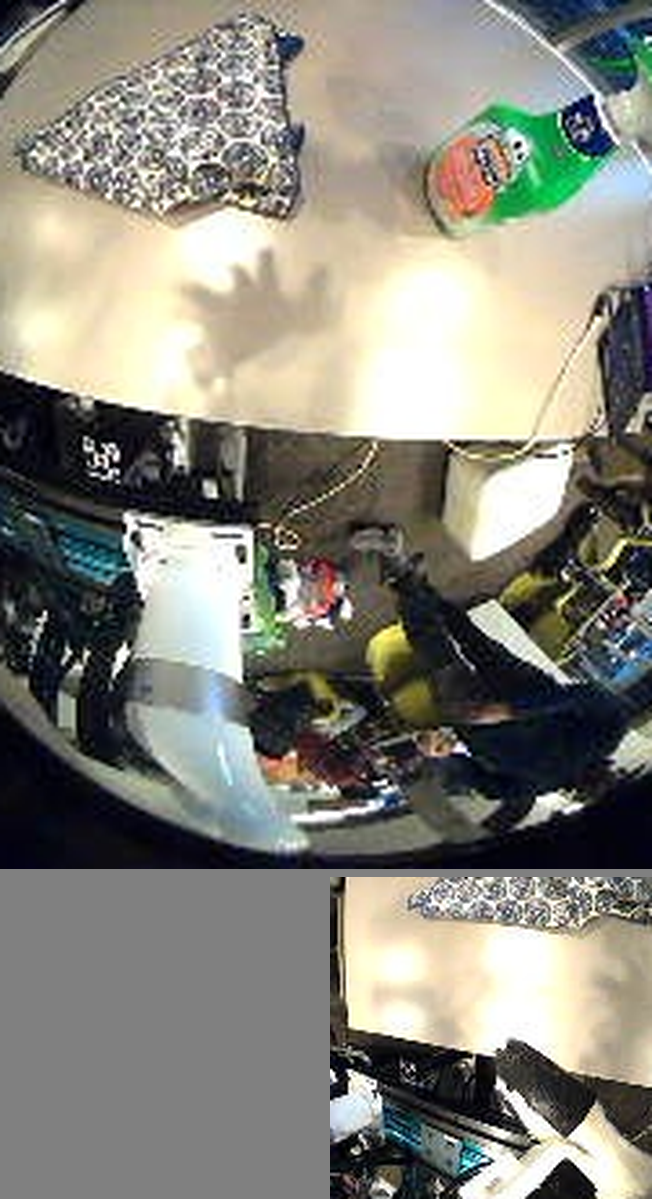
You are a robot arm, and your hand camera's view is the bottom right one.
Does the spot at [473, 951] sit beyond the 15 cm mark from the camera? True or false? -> true
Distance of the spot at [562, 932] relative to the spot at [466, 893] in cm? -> 15.3 cm
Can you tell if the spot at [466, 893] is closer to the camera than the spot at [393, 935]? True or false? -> true
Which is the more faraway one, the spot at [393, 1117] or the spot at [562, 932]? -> the spot at [393, 1117]
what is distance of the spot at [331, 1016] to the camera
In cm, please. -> 156.1 cm
